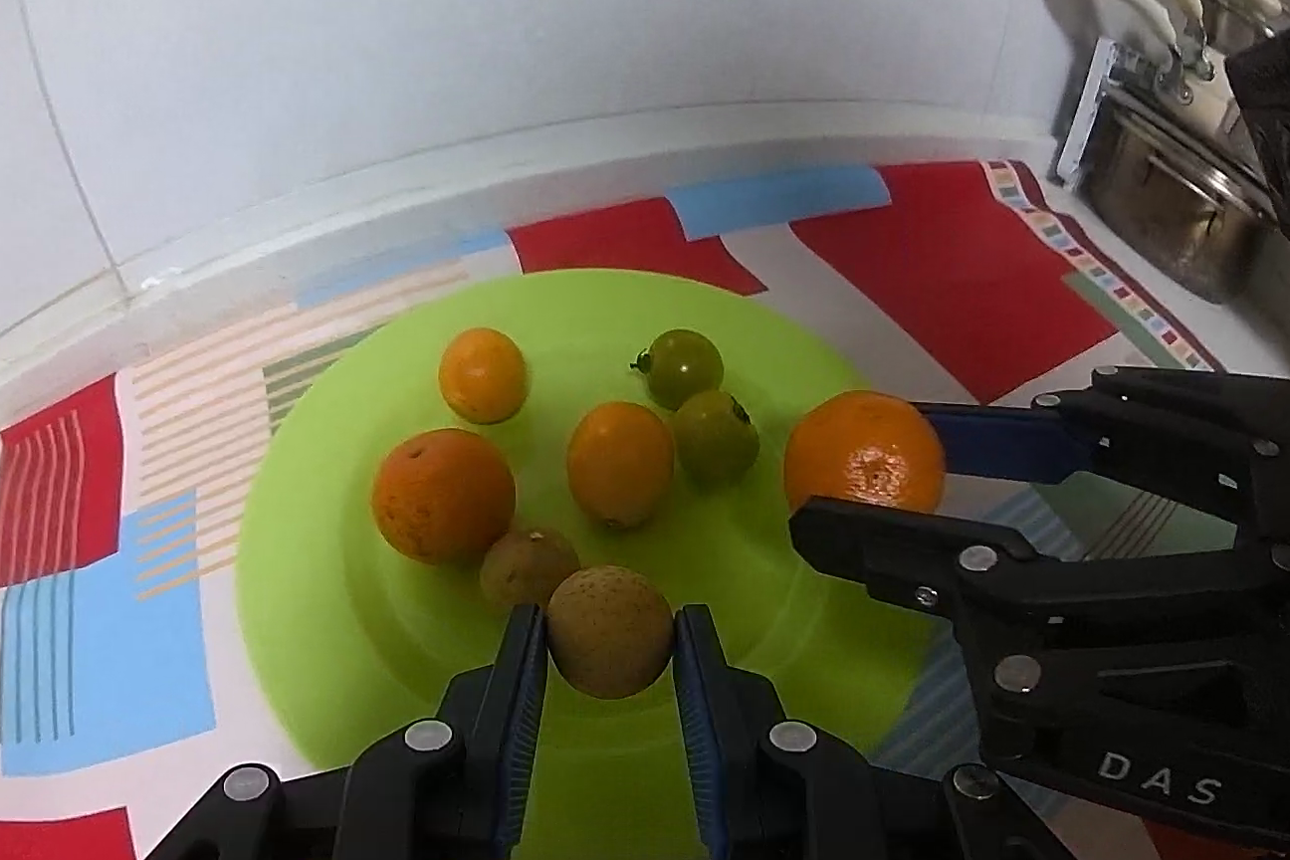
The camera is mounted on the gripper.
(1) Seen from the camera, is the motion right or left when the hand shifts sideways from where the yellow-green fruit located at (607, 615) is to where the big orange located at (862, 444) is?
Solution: Right
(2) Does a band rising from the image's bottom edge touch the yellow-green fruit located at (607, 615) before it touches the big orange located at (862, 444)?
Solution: Yes
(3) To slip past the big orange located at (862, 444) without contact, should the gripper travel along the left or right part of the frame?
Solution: Left
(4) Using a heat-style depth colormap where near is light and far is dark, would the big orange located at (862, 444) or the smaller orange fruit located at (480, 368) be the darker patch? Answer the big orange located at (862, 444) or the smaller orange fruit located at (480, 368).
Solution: The smaller orange fruit
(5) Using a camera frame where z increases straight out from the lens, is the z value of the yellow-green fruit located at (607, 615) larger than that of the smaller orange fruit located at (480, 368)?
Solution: No
